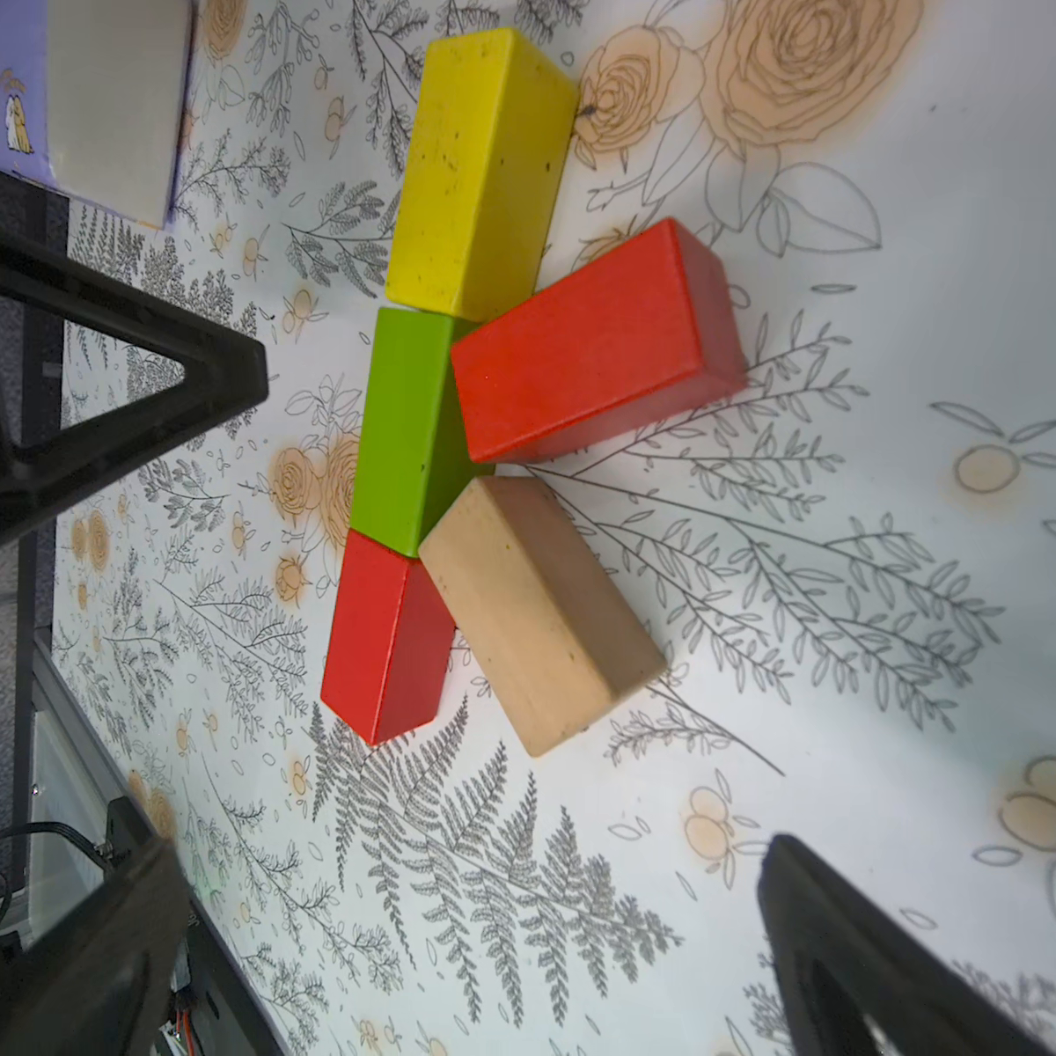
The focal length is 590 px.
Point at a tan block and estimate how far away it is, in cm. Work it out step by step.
Pixel: (564, 650)
Endpoints: (456, 500), (603, 715)
Apparent span = √((603 - 456)² + (715 - 500)²) = 260 px
Actual span ≈ 6.0 cm
Distance from the camera = focal length · actual span / apparent span = 590 · 6.0 / 260 = 13.6 cm
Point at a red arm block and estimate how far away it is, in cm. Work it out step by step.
Pixel: (394, 628)
Endpoints: (371, 745), (405, 557)
Apparent span = √((405 - 371)² + (745 - 557)²) = 191 px
Actual span ≈ 5.7 cm
Distance from the camera = focal length · actual span / apparent span = 590 · 5.7 / 191 = 17.6 cm
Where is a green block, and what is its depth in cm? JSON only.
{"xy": [417, 471], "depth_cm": 16.1}
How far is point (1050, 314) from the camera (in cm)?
10.1
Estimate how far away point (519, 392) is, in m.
0.138
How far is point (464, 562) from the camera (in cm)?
15.2
